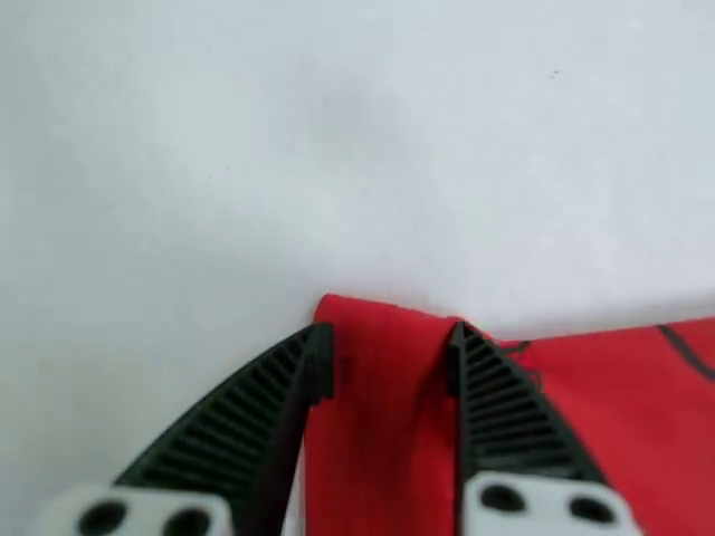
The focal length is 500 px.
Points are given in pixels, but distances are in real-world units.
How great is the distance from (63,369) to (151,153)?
0.064 m

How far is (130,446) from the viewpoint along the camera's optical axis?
14.0 cm

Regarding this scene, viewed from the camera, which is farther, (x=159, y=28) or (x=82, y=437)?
(x=82, y=437)

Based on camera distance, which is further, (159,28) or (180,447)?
(159,28)

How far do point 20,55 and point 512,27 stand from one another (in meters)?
0.118

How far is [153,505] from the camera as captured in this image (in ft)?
0.238

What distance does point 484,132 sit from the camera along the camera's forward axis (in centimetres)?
11.7

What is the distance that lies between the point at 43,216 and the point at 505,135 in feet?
0.385

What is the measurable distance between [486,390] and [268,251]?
0.202 ft

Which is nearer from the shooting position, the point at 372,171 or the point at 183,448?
the point at 183,448

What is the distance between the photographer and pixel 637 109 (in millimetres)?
114

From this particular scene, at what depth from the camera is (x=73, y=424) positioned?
0.140 m

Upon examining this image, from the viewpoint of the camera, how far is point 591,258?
0.120 m

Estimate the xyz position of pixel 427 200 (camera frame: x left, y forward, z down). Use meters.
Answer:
(-0.017, 0.121, -0.016)

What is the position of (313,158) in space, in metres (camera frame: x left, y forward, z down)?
(0.011, 0.122, -0.027)

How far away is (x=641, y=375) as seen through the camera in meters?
0.120

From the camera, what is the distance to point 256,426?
0.094 m

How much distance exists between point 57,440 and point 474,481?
12.1 cm

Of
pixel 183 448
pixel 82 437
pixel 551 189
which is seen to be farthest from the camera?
pixel 82 437

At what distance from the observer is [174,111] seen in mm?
123

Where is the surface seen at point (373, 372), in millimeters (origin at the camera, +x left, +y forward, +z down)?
(-4, 127, 26)

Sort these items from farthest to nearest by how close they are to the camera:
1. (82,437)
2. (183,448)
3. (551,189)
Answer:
(82,437) → (551,189) → (183,448)

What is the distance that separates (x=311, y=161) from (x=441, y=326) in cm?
5.1
